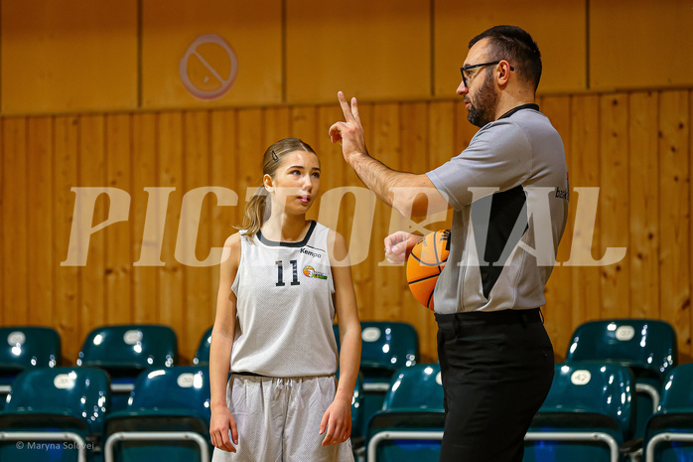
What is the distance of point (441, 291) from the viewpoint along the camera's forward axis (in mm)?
4992

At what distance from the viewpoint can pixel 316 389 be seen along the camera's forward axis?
5684 millimetres

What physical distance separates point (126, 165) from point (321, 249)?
8.65 m

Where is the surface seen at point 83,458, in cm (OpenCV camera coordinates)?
(-145, 125, 868)

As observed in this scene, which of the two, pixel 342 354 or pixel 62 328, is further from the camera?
pixel 62 328

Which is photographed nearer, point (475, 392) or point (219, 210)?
point (475, 392)

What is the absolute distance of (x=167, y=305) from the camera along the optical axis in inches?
556

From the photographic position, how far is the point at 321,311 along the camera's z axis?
5812 millimetres

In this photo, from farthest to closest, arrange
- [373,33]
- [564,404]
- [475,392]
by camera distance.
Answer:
[373,33]
[564,404]
[475,392]

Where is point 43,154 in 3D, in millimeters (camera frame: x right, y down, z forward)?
(-2816, -710, 14641)

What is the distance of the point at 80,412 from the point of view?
9477mm

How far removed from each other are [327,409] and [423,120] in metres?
8.09

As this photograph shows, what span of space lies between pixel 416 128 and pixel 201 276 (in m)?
2.36

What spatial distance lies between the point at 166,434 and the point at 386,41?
5.92 meters

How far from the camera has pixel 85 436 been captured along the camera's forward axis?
887cm

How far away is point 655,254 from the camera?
1260 cm

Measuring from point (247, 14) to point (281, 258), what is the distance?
28.1 feet

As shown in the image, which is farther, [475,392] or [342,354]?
[342,354]

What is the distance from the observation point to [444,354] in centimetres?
498

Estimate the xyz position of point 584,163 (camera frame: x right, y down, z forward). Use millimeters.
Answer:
(1941, -551, 12875)

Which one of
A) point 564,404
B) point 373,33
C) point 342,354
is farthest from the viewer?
point 373,33

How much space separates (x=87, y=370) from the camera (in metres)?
9.84

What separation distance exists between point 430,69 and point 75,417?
18.4 ft
